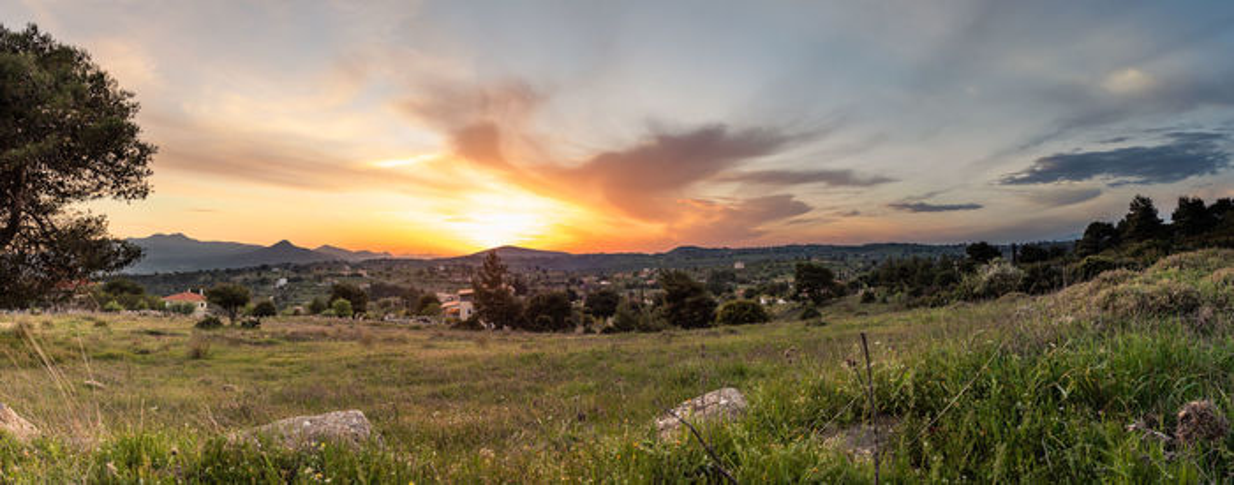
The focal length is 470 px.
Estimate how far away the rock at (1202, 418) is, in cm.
259.2
